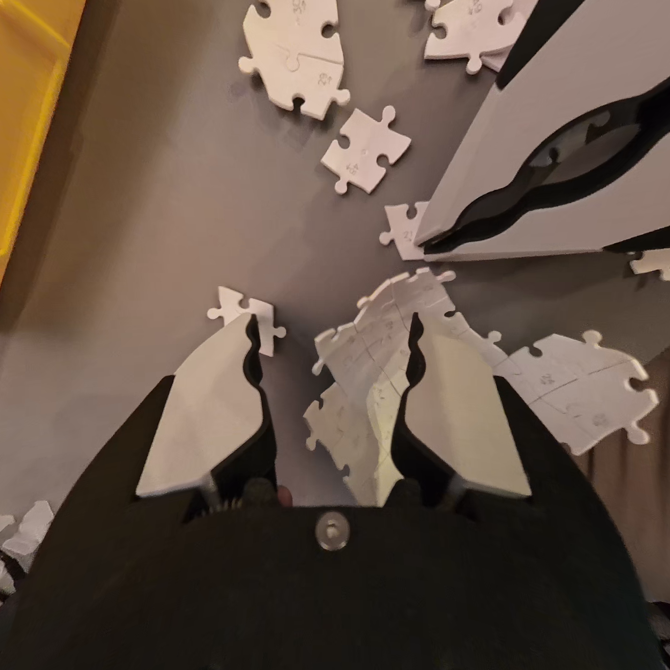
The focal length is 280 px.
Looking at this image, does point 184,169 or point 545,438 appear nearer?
point 545,438

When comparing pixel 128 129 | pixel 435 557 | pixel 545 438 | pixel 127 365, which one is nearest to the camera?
pixel 435 557

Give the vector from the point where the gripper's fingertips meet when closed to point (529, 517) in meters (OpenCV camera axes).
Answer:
(0.037, 0.045, -0.089)

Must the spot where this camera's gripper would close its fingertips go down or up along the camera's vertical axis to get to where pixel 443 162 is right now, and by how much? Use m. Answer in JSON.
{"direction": "up", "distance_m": 0.071}

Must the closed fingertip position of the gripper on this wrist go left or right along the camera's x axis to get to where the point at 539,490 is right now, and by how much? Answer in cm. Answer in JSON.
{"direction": "right", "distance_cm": 4.2}

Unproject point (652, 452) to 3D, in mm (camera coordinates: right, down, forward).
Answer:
(246, 91, 218)

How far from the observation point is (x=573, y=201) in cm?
8.5

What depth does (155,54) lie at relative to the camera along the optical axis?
0.113 metres

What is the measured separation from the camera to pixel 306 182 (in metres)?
0.130

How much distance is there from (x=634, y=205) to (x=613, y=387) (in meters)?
0.071

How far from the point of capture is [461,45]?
0.116 metres

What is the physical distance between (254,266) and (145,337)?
6.9 centimetres

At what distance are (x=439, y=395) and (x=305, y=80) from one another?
133mm

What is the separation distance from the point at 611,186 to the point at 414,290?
70 millimetres

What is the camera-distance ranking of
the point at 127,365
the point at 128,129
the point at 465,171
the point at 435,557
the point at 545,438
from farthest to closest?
1. the point at 127,365
2. the point at 128,129
3. the point at 465,171
4. the point at 545,438
5. the point at 435,557

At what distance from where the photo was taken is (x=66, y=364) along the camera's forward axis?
0.148 m

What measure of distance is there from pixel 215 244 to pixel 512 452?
0.462 ft

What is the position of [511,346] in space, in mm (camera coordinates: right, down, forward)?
(102, 7, 162)

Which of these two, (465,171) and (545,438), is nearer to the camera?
(545,438)

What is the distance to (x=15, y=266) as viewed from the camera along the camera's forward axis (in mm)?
132

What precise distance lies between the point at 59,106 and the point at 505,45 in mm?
185

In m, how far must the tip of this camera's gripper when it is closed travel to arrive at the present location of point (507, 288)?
0.094

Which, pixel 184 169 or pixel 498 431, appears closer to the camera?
pixel 498 431

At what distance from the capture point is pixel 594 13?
2.38 inches

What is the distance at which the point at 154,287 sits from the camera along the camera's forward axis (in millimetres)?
140

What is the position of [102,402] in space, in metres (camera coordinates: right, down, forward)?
(-0.129, 0.037, 0.155)

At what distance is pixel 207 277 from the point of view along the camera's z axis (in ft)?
0.459
